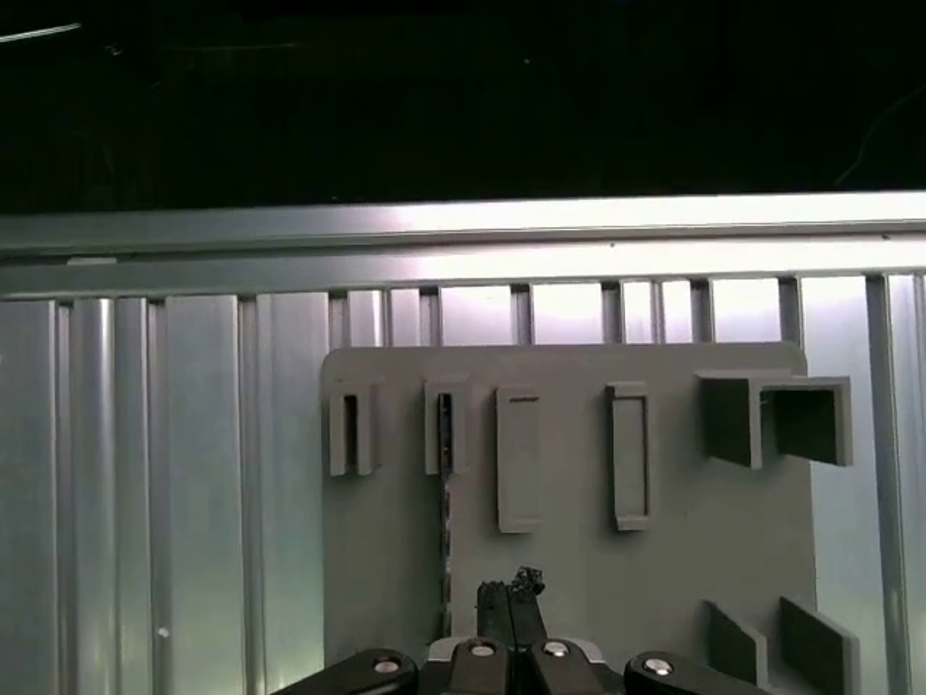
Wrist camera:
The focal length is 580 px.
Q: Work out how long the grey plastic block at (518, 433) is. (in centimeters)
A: 5.8 cm
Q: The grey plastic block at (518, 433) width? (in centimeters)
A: 1.8 cm
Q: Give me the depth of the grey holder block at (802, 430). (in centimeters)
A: 22.8 cm
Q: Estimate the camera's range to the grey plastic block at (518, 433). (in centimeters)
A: 23.3 cm
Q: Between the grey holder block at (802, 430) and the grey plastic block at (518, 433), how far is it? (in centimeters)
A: 11.4 cm
